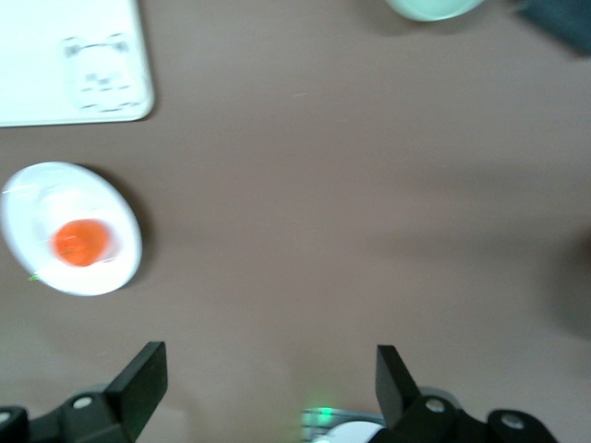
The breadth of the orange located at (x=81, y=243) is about 78mm.
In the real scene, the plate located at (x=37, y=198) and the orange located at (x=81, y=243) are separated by 115mm, point to point.
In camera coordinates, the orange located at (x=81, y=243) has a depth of 539mm.
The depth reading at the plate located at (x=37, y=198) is 566mm.
